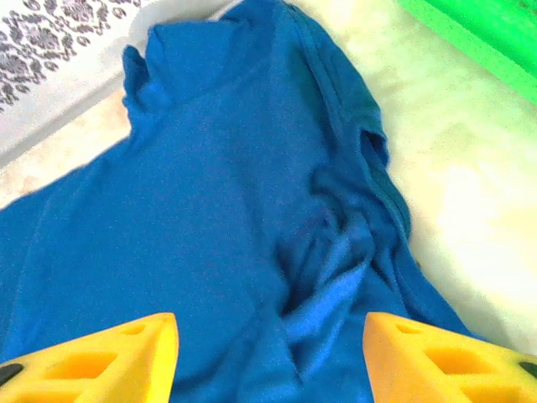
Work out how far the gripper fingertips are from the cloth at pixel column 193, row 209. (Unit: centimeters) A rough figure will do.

22 centimeters.

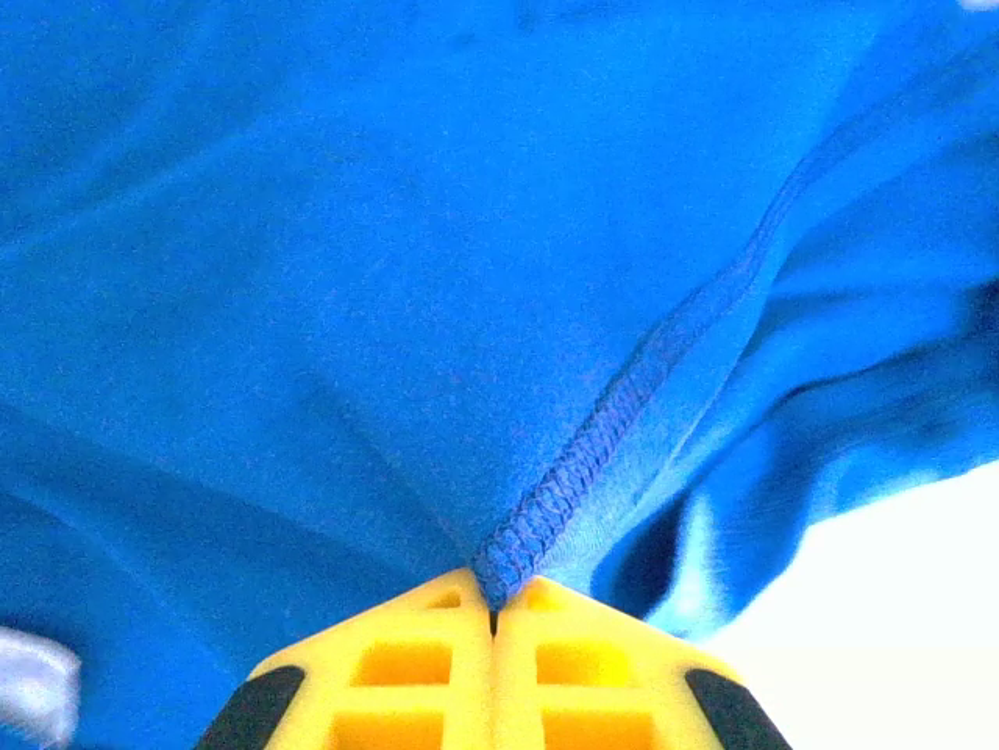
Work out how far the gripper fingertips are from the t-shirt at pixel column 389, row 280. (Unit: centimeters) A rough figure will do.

7 centimeters.

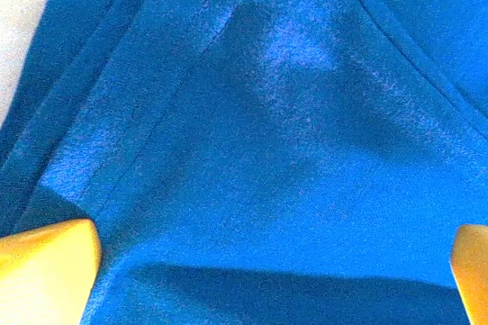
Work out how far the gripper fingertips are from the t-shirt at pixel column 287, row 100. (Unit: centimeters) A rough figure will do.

4 centimeters.

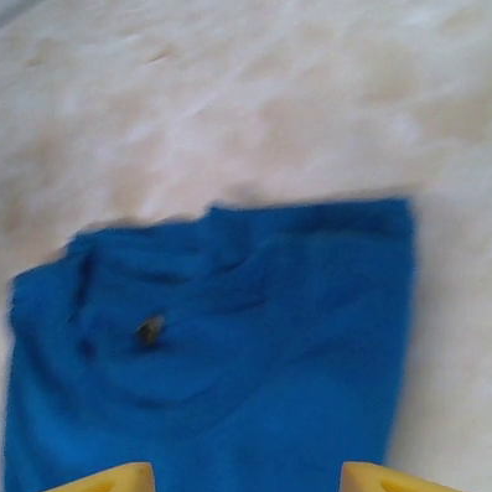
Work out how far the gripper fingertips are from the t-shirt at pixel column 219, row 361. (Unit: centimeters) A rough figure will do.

14 centimeters.

